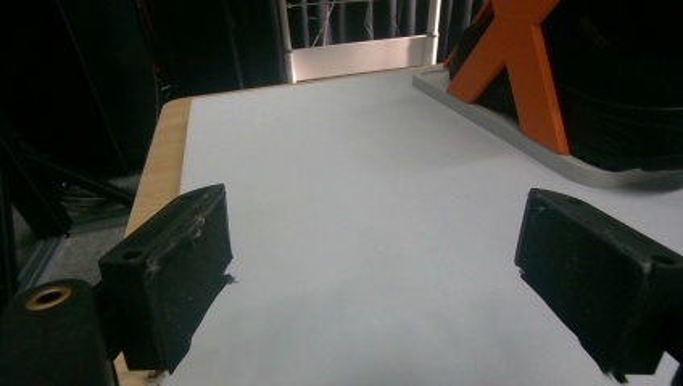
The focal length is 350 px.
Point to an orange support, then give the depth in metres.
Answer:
[524,65], 0.251 metres

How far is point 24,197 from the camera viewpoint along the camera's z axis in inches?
41.96

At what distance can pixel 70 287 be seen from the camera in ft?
0.20

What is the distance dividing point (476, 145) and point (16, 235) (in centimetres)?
151.6

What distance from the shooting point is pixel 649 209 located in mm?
203

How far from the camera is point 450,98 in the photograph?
348mm

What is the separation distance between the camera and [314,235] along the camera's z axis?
0.658ft

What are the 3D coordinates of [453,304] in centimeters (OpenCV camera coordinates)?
(5.0, 5.0, 15.6)

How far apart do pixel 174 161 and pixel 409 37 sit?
179.8 centimetres

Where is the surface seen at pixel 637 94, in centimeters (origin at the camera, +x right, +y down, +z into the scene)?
(17.4, -5.9, 20.4)

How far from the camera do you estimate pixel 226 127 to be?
0.34 metres

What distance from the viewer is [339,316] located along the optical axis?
155 millimetres

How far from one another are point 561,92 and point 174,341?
0.890ft

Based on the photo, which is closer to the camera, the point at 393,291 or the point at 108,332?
the point at 108,332

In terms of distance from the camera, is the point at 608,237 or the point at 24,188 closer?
the point at 608,237

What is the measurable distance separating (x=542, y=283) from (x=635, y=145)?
0.18 meters

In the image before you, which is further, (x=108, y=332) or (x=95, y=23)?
(x=95, y=23)

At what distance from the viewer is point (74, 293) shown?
6.1 cm
